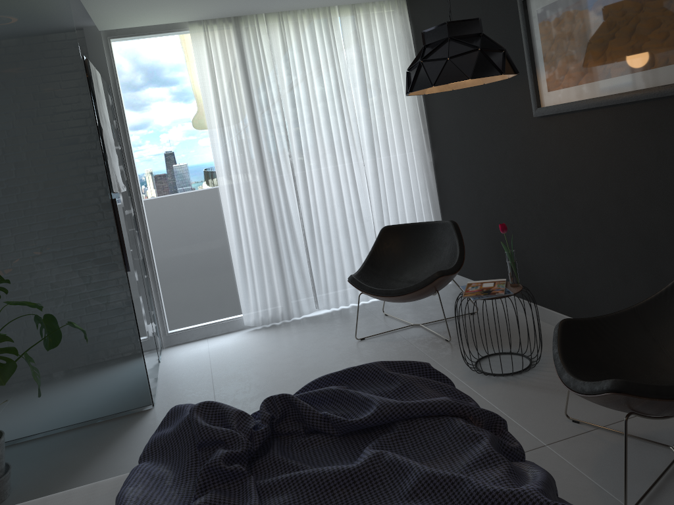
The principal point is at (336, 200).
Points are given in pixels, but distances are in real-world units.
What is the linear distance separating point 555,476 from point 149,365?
8.03 ft

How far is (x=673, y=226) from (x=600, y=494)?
1.25m

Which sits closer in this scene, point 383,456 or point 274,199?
point 383,456

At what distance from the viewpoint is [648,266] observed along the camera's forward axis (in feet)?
9.33

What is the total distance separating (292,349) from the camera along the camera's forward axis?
4102 millimetres

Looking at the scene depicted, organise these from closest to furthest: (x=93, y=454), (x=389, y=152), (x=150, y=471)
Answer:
(x=150, y=471)
(x=93, y=454)
(x=389, y=152)

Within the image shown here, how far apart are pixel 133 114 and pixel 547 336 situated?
11.2ft

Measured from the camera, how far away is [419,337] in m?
3.91

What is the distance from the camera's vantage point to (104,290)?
3378mm

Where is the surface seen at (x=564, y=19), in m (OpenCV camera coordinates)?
(1.21, -0.96, 3.09)

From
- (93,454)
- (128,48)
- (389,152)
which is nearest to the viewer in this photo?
(93,454)

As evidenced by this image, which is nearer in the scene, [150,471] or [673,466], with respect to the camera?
[150,471]

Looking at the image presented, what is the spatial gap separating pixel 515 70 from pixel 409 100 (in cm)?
201

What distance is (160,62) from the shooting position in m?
4.59

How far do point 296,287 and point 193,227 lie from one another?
0.98 metres

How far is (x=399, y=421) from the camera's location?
1.59 m

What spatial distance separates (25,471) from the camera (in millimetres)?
2934

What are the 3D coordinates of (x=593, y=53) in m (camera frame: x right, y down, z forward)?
(1.29, -0.74, 2.93)

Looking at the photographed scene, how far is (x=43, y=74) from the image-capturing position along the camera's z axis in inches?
128

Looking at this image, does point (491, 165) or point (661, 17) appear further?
point (491, 165)

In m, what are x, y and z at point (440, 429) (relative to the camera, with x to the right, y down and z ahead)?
(0.27, 0.61, 1.54)

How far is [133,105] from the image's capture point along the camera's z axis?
14.9ft

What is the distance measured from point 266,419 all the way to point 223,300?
10.5ft
